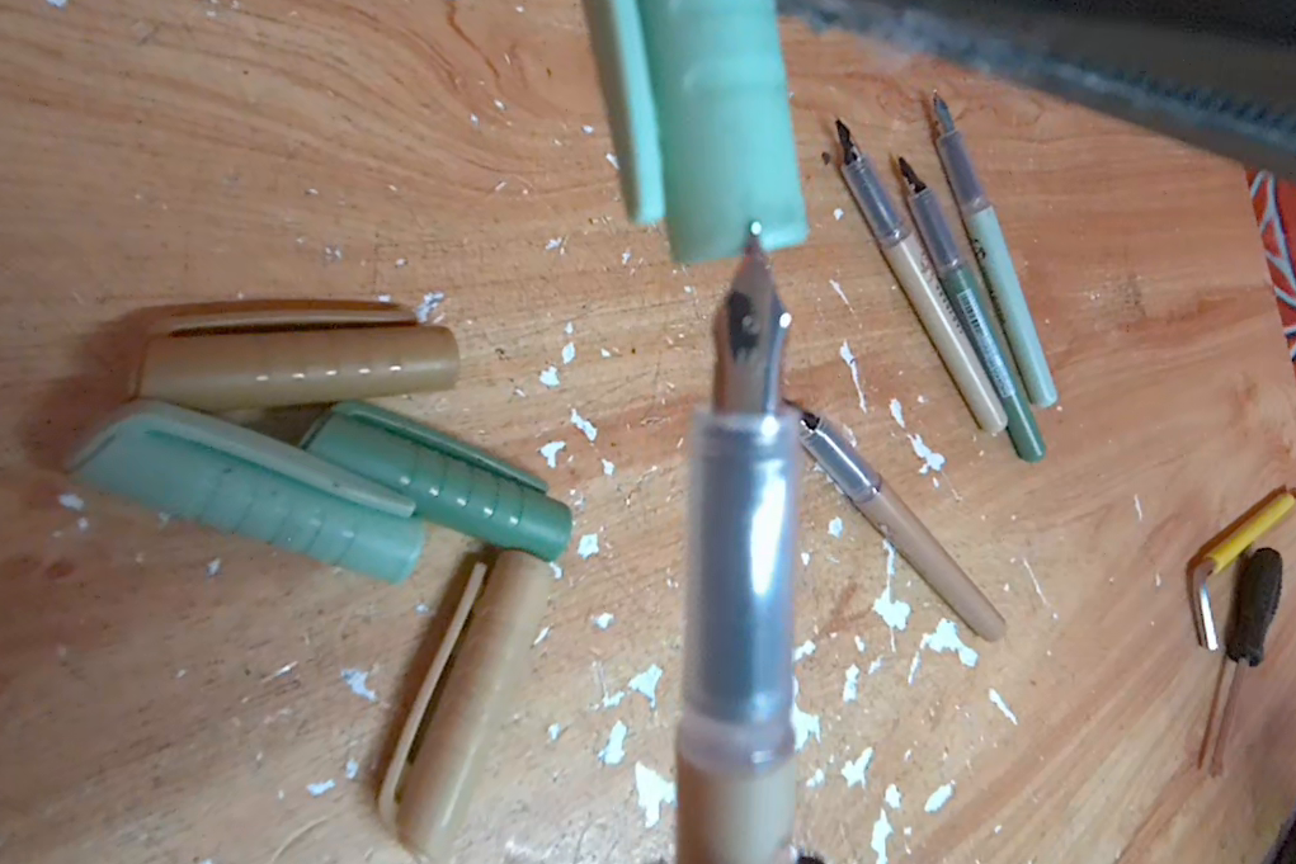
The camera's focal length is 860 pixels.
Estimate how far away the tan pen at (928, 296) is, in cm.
30.2
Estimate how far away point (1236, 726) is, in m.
0.435
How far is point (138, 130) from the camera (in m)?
0.159
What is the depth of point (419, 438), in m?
0.179
